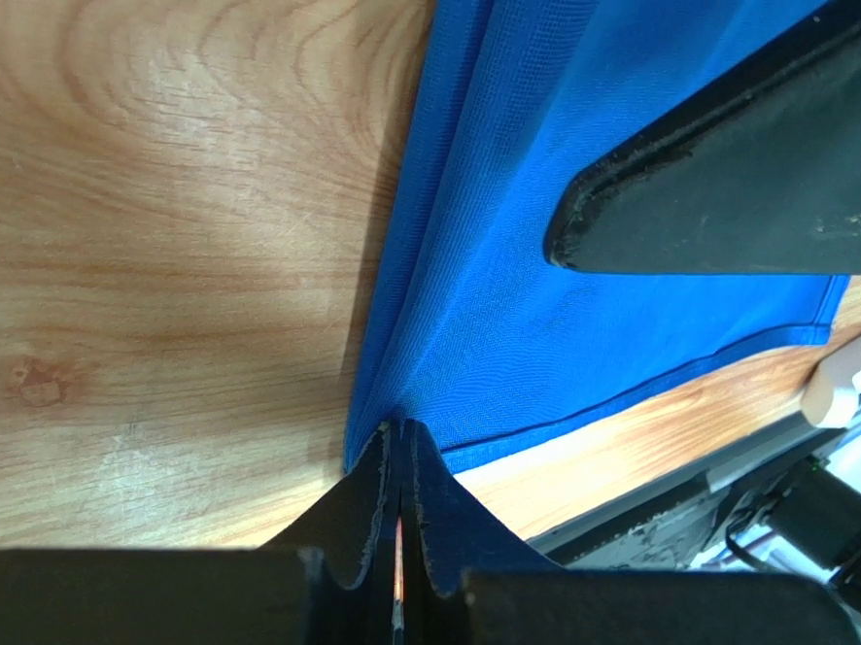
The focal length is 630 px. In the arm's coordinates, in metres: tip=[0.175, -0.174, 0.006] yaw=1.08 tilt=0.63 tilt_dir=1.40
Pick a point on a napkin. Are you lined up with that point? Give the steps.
Napkin: pixel (531, 290)
Spot straight below the gripper: (388, 424)
Error right in the picture ≈ 0.039 m
Error up in the picture ≈ 0.025 m
Picture right, in the arm's axes = (cos(yaw), sin(yaw)) = (cos(1.08), sin(1.08)) = (0.471, 0.882)
Picture up, in the arm's axes = (-sin(yaw), cos(yaw)) = (-0.882, 0.471)
Move = error right × picture right + error up × picture up = 0.039 × (0.471, 0.882) + 0.025 × (-0.882, 0.471) = (-0.004, 0.046) m
New position = tip + move = (0.175, -0.174) + (-0.004, 0.046) = (0.171, -0.128) m
Length of the move = √((-0.004)² + 0.046²) = 0.046 m
Lined up (within 0.02 m)? 0.046 ≥ 0.02, so no
